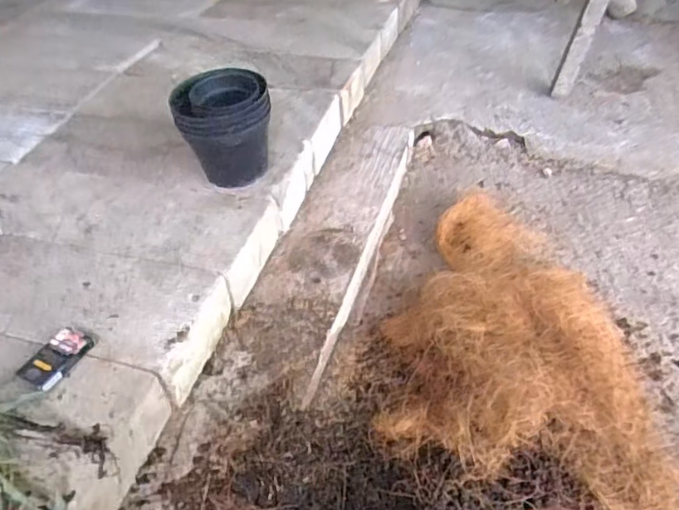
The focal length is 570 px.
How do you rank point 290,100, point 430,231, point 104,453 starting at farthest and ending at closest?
point 290,100
point 430,231
point 104,453

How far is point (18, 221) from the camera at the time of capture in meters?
1.07

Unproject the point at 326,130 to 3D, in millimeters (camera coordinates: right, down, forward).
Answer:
(-29, -282, 1295)

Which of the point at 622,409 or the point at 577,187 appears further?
the point at 577,187

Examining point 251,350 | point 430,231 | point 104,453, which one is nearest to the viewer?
point 104,453

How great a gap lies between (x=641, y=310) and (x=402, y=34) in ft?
3.78

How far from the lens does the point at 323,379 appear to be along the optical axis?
0.93 metres

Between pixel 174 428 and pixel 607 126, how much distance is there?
1158 millimetres

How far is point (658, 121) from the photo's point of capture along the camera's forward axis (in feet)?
4.38

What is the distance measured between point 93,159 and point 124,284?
16.23 inches

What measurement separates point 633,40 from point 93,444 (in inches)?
64.99

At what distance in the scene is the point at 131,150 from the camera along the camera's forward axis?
1.23 meters

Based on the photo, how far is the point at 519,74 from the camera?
5.124 feet

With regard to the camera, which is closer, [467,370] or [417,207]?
[467,370]

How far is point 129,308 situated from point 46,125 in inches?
27.06

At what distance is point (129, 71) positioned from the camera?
1531mm

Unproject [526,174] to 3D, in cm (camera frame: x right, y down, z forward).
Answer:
(43.0, -18.4, 130.9)

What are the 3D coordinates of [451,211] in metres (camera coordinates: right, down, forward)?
(0.233, -0.090, 1.179)

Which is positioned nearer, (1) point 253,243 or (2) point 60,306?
(2) point 60,306

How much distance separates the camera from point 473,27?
1.79 metres

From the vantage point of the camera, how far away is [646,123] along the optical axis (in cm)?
134.0

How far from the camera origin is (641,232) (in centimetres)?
115.2

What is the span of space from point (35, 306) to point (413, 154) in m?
0.89
